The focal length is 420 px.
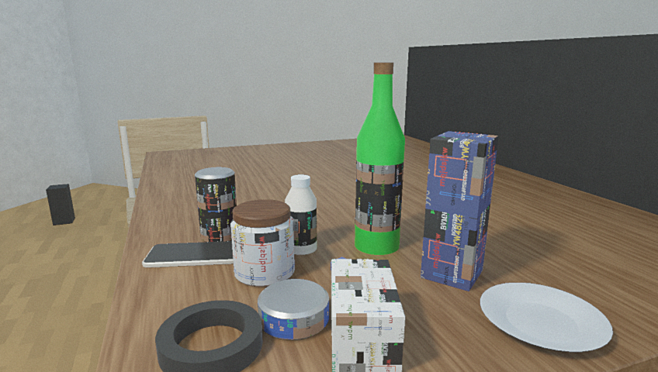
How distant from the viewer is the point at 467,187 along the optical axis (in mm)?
544

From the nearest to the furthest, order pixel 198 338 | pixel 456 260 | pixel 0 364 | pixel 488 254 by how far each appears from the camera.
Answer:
pixel 198 338
pixel 456 260
pixel 488 254
pixel 0 364

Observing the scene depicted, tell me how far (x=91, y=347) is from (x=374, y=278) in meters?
1.71

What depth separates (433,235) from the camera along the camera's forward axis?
58.7cm

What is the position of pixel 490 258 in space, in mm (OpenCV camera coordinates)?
(259, 116, 676)

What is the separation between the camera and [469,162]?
0.54 metres

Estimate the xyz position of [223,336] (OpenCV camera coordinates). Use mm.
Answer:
(-121, 173, 483)

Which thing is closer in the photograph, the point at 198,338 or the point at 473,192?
the point at 198,338

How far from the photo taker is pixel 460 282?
1.907ft

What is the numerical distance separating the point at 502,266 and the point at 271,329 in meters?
0.38

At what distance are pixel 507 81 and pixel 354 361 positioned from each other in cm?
104.9

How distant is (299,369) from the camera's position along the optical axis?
43.2cm

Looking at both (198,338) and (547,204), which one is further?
(547,204)

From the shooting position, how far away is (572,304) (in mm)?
528

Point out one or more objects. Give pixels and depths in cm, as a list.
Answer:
- can (216, 202): 70.1 cm
- phone (189, 254): 66.8 cm
- jar (262, 242): 56.3 cm

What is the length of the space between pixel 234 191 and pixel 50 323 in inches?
66.64

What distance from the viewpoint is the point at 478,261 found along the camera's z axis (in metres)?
0.60

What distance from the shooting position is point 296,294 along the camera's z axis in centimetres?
50.4
